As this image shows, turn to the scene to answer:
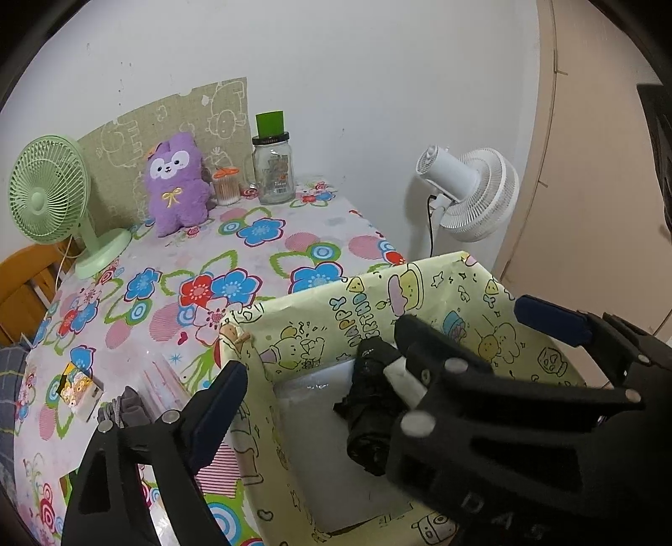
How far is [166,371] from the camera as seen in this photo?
208 mm

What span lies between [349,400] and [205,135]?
59.4 cm

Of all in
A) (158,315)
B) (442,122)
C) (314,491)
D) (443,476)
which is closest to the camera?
(443,476)

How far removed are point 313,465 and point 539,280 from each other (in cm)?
117.1

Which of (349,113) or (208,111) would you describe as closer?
(208,111)

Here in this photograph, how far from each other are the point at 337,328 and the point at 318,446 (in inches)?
3.58

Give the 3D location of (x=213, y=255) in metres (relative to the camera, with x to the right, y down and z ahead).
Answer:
(-0.193, -0.059, 0.364)

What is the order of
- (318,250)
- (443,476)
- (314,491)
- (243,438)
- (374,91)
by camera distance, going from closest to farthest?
(443,476)
(243,438)
(314,491)
(318,250)
(374,91)

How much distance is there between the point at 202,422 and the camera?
0.067 meters

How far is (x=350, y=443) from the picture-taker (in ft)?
0.468

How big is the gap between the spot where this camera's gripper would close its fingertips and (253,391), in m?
0.055

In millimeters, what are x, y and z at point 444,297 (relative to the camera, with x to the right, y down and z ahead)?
(92, 3, 213)

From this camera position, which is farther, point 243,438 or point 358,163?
point 358,163

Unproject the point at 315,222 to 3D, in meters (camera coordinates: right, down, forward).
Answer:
(-0.040, -0.120, 0.426)

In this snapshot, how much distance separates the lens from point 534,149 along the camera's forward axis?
698mm

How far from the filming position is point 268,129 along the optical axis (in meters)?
0.390

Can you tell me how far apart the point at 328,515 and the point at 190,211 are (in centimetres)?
50.9

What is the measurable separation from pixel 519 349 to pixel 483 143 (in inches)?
34.52

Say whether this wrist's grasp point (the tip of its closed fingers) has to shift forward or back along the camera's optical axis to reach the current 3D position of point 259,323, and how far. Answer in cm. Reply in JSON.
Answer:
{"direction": "forward", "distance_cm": 2.4}

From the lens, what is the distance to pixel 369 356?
185 millimetres

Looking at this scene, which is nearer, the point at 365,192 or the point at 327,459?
the point at 327,459

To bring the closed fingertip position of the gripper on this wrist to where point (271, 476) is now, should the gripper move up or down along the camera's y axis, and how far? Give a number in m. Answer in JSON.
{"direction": "down", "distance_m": 0.051}

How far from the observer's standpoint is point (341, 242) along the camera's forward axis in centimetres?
37.9

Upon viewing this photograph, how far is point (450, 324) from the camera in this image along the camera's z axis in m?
0.221

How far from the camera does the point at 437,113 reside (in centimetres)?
58.3

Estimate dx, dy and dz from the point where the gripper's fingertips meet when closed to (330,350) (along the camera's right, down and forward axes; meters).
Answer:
(-0.006, 0.009, 0.065)

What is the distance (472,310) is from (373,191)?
1.976 feet
